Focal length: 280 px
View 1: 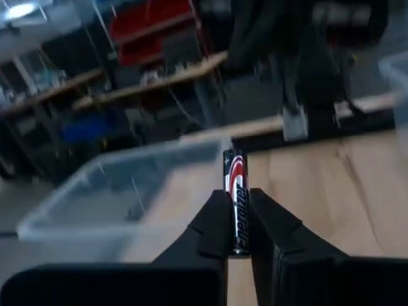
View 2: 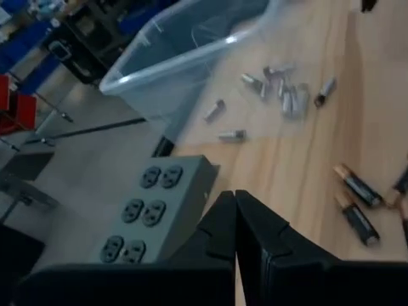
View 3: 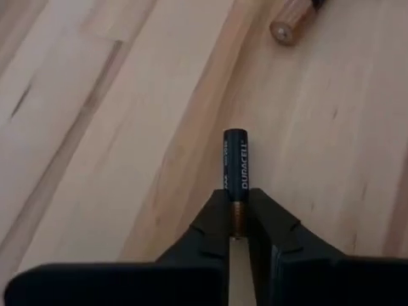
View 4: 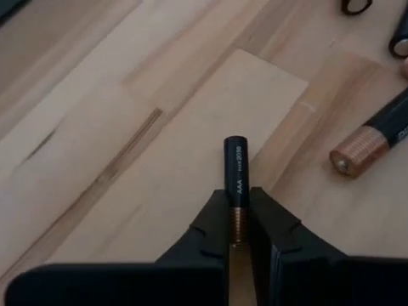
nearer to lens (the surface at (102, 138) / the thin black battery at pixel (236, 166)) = thin black battery at pixel (236, 166)
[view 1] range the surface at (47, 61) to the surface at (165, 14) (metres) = 2.00
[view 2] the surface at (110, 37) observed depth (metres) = 3.12
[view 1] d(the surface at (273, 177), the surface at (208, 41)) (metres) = 2.69
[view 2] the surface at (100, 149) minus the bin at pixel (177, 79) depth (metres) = 2.34
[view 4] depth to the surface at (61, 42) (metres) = 0.16
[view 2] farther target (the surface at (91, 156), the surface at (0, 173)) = surface at (91, 156)
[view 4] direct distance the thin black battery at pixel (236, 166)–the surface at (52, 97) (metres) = 0.11
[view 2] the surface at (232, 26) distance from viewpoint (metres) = 0.42
